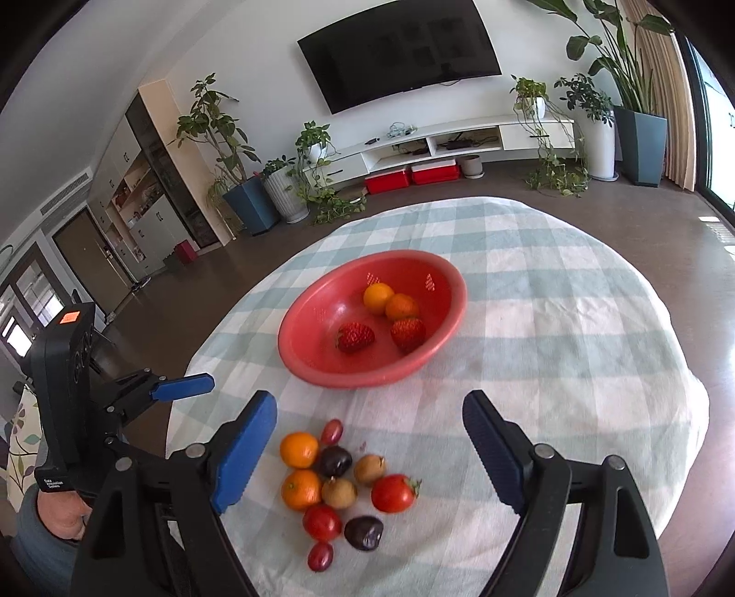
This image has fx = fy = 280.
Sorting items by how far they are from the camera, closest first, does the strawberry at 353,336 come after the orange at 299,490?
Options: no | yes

yes

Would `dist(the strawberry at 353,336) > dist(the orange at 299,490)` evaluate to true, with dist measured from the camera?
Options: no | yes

yes

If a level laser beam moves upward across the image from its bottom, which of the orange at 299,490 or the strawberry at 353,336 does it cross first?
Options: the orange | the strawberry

the orange

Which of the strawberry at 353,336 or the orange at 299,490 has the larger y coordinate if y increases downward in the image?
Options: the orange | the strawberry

the orange

